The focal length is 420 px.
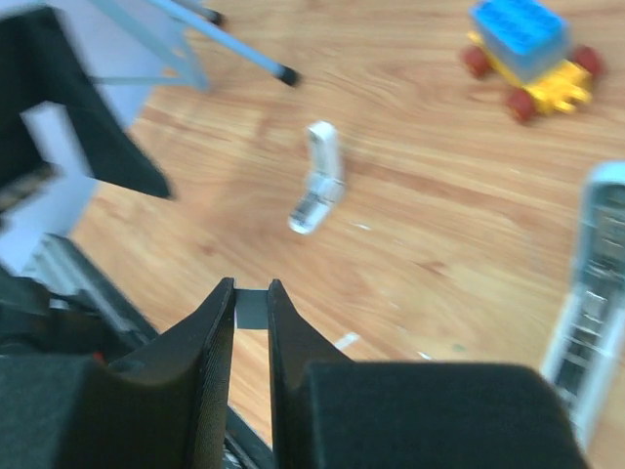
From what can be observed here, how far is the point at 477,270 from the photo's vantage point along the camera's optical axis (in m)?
0.325

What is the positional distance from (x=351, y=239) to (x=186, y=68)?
369 millimetres

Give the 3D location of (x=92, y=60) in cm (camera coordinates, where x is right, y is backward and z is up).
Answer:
(-38.6, -69.5, 30.6)

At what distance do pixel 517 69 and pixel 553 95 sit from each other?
3.1cm

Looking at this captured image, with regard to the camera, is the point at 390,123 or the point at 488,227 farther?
the point at 390,123

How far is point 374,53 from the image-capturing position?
0.452 meters

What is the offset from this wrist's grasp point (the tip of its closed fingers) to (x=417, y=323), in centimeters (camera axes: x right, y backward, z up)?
(10.1, -18.6, -5.0)

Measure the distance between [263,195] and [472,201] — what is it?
0.710ft

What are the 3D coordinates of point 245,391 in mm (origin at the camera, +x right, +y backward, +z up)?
(-64, -390, -147)

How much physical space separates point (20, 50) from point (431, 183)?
0.307 metres

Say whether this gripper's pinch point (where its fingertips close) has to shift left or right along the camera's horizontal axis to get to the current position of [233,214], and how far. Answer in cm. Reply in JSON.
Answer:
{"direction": "left", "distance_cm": 7.0}

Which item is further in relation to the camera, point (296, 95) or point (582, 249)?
point (296, 95)

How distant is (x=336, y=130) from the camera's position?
441mm

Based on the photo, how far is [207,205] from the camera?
1.664ft

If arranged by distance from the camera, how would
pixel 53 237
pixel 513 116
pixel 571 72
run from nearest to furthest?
pixel 571 72 → pixel 513 116 → pixel 53 237

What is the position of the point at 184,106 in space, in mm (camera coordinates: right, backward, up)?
(-193, -612, 191)

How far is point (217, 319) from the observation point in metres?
0.101

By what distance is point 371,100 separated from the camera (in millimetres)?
432

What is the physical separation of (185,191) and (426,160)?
1.024 ft

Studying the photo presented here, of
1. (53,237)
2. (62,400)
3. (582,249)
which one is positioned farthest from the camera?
(53,237)

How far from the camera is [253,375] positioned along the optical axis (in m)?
0.392

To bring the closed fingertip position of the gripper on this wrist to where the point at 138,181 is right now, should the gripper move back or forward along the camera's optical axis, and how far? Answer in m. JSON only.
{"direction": "forward", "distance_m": 0.088}

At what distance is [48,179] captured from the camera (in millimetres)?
242

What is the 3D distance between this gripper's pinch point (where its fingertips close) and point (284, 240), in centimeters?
28.0

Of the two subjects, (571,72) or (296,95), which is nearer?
(571,72)

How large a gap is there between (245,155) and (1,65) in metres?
0.308

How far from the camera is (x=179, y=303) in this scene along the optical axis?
1.559ft
